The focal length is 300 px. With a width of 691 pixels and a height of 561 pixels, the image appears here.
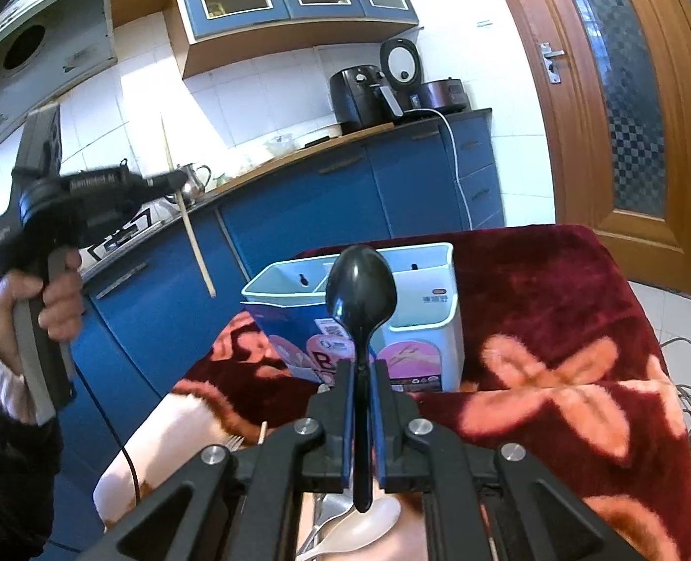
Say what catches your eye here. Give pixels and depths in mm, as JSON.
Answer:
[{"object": "divided utensil box", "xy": [422, 311], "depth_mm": 267}]

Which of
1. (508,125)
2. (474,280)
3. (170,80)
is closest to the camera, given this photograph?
(474,280)

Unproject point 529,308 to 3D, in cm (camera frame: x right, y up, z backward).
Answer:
(19.3, -2.8, -27.6)

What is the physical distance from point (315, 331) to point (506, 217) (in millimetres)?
1477

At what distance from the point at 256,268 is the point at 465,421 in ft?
2.123

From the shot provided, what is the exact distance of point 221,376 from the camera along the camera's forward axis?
358 millimetres

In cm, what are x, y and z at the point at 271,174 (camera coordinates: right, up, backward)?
(-18.6, 26.5, -71.1)

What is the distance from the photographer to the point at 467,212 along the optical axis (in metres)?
1.190

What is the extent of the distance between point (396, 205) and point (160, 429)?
34.90 inches

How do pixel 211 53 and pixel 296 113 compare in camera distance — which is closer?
pixel 211 53

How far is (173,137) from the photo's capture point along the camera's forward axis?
940mm

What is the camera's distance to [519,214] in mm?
1311

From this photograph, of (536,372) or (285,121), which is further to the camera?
(285,121)

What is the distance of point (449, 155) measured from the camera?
1.061 metres

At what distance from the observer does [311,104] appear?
47.91 inches

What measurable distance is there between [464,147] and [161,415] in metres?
1.298

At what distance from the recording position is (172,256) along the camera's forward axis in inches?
24.28

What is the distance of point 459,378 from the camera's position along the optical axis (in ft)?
0.808
